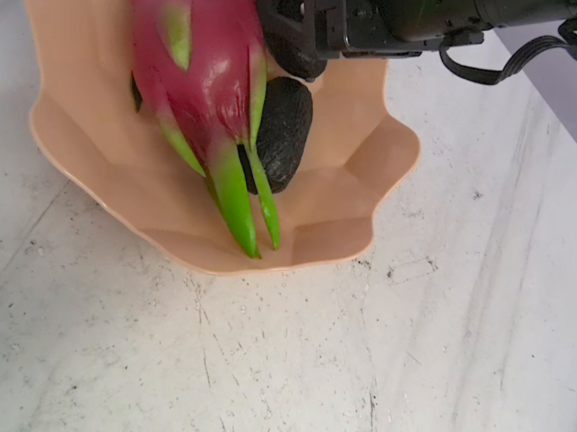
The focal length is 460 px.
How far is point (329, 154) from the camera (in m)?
0.36
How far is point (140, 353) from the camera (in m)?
0.27
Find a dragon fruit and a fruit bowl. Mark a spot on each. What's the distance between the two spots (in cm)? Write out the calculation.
Dragon fruit: at (198, 41), depth ~ 25.5 cm
Fruit bowl: at (102, 141), depth ~ 27.8 cm
Offset in the image plane ~ 7.8 cm
Depth offset = 27.8 - 25.5 = 2.3 cm
Total distance = sqrt(offset in the image plane**2 + depth offset**2) = sqrt(7.8**2 + 2.3**2) = 8.1 cm
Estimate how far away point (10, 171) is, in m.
0.28
